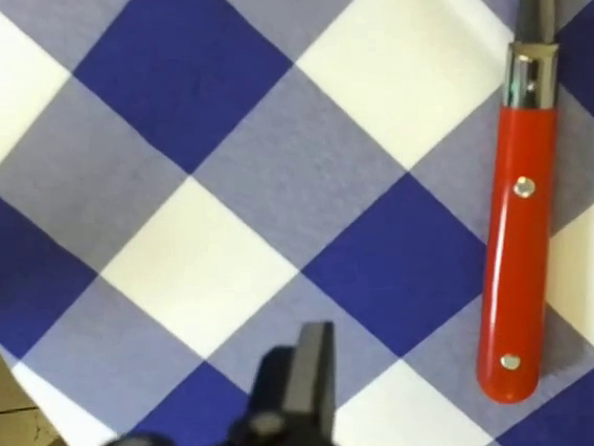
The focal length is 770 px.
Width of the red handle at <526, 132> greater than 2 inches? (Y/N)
N

